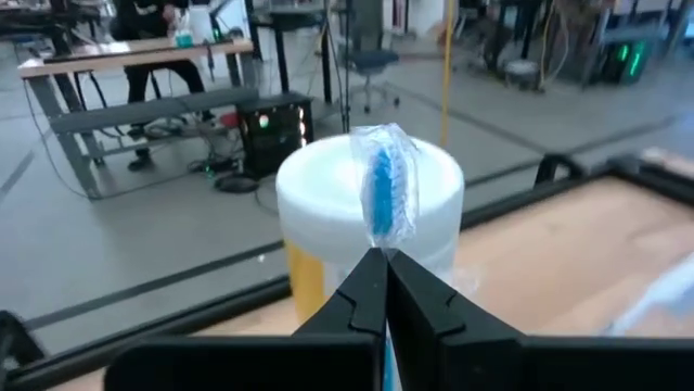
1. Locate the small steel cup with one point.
I can't spot any small steel cup.
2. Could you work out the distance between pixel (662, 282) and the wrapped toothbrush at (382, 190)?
Straight line: 0.46 m.
